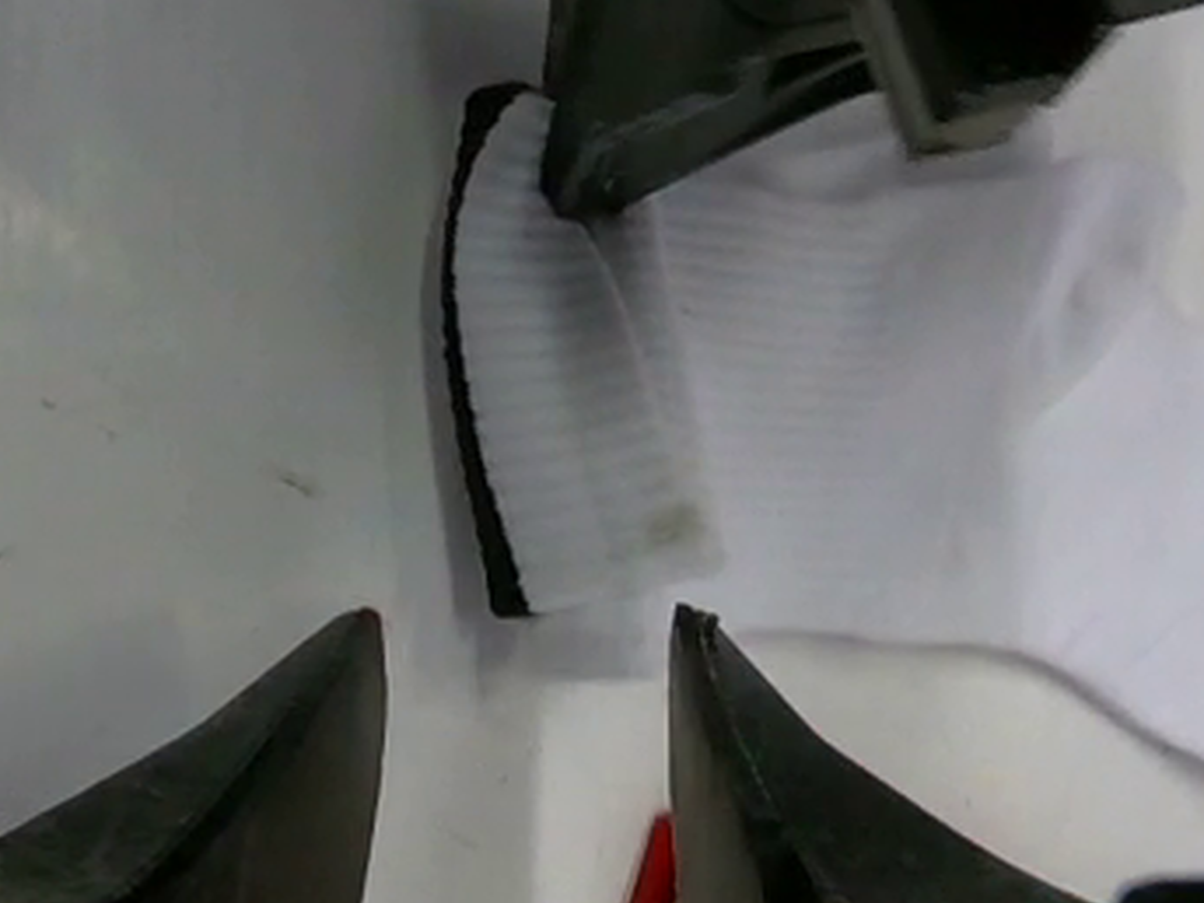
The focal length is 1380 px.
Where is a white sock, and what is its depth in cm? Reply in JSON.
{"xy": [848, 390], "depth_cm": 24.3}
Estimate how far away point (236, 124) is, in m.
0.182
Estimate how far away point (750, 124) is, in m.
0.177
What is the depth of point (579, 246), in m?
0.193
